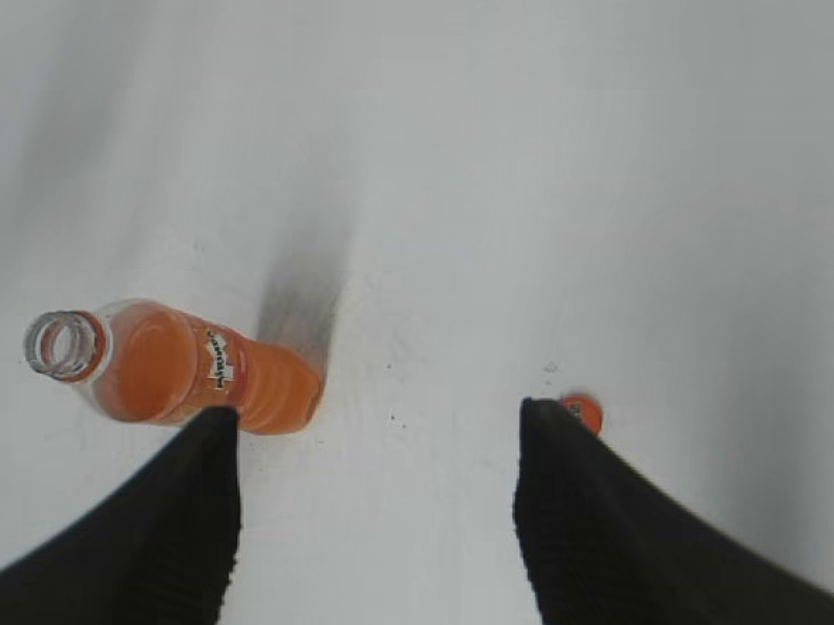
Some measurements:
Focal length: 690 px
Are the gripper fingertips closer than 20 in to the small orange cap?
yes
How far from the camera would you say the bottle seen at <146, 360> is?
12.5 in
